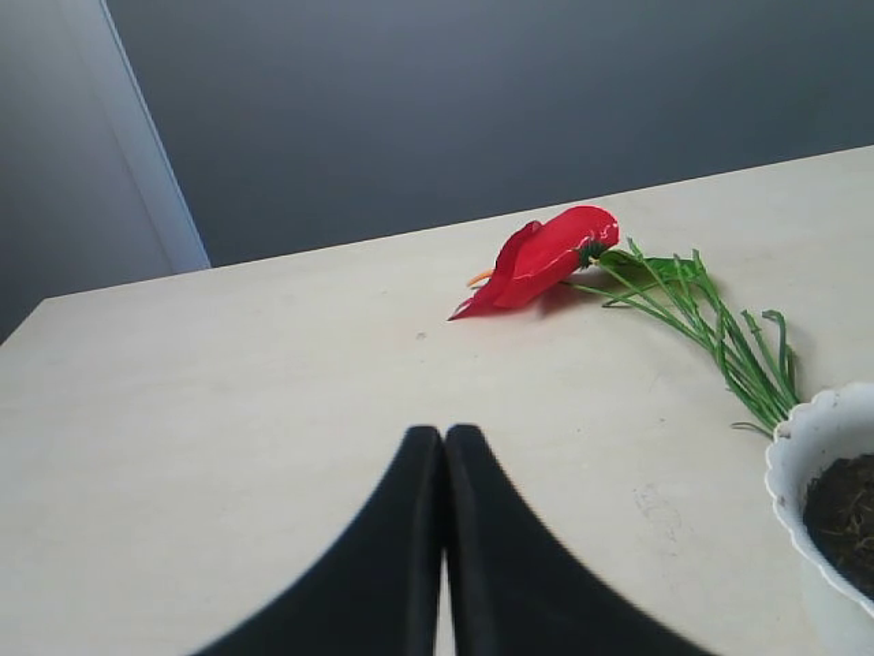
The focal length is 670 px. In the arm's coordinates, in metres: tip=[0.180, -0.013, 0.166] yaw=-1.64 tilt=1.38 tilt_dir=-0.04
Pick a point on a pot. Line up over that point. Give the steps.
Pot: at (826, 444)
Where the gripper would land: below the picture
Offset right in the picture ≈ 0.149 m
Offset up in the picture ≈ 0.135 m
Picture right, in the arm's axes = (cos(yaw), sin(yaw)) = (cos(-1.64), sin(-1.64)) = (-0.069, -0.998)
Picture up, in the arm's axes = (-sin(yaw), cos(yaw)) = (0.998, -0.069)
Move = offset right × picture right + offset up × picture up = 0.149 × (-0.069, -0.998) + 0.135 × (0.998, -0.069) = (0.124, -0.158) m
Goal = tip + move = (0.180, -0.013) + (0.124, -0.158) = (0.304, -0.171) m
Distance to move = √(0.124² + (-0.158)²) = 0.201 m
Lined up before moving (within 0.02 m)? 0.201 ≥ 0.02, so no
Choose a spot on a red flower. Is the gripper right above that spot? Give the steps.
Red flower: at (548, 254)
Where the gripper would land: below the picture
Offset right in the picture ≈ 0.062 m
Offset up in the picture ≈ 0.389 m
Picture right, in the arm's axes = (cos(yaw), sin(yaw)) = (cos(-1.64), sin(-1.64)) = (-0.069, -0.998)
Picture up, in the arm's axes = (-sin(yaw), cos(yaw)) = (0.998, -0.069)
Move = offset right × picture right + offset up × picture up = 0.062 × (-0.069, -0.998) + 0.389 × (0.998, -0.069) = (0.384, -0.089) m
Goal = tip + move = (0.180, -0.013) + (0.384, -0.089) = (0.564, -0.102) m
Distance to move = √(0.384² + (-0.089)²) = 0.394 m
Lined up (within 0.02 m)? 0.394 ≥ 0.02, so no
